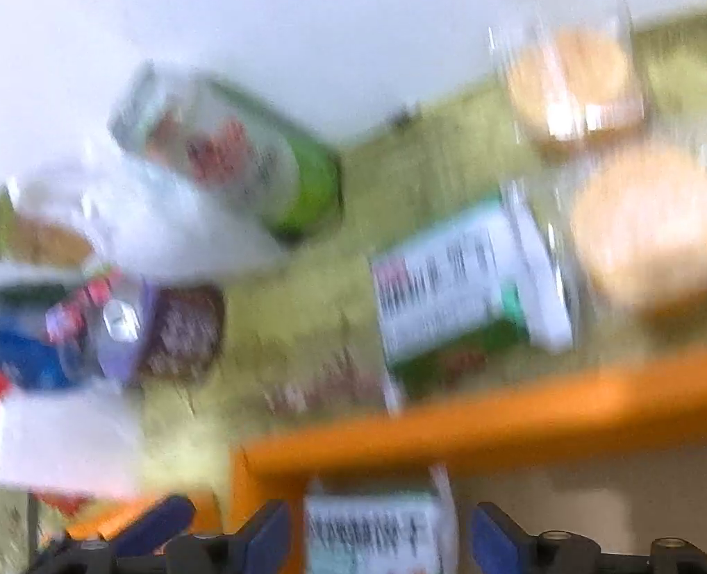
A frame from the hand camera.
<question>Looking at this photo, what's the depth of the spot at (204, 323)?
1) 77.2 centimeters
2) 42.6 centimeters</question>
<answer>2)</answer>
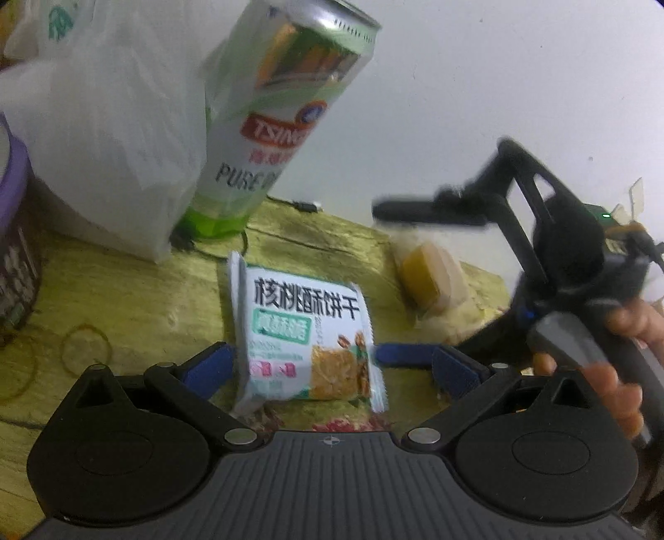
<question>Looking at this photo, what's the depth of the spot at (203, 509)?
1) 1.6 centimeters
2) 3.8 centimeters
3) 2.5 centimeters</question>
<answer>2)</answer>
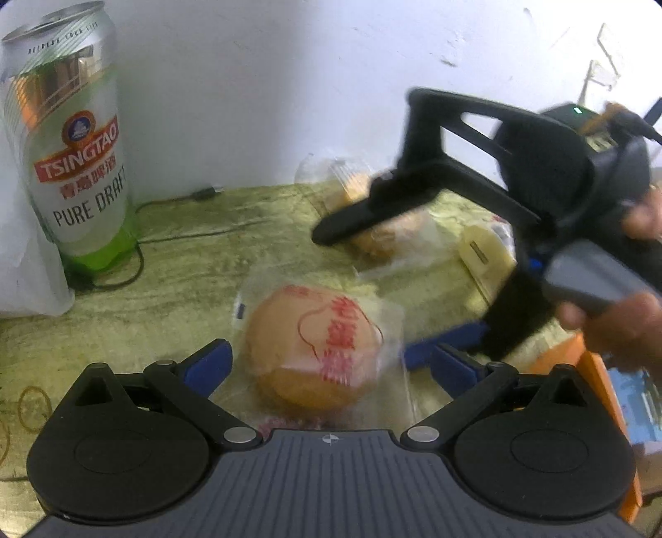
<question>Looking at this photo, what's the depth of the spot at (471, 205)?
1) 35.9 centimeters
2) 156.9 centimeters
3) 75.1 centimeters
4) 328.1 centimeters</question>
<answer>1)</answer>
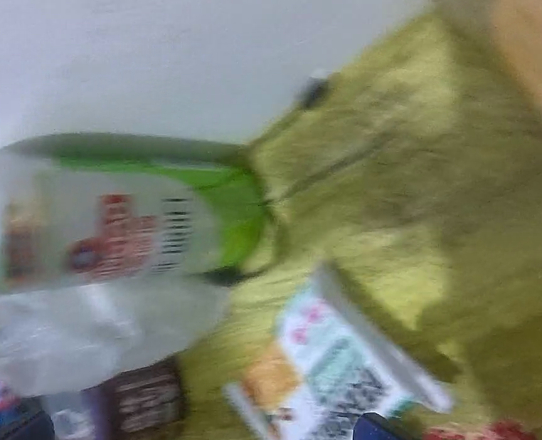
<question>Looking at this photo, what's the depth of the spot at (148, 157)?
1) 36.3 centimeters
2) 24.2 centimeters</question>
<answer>2)</answer>
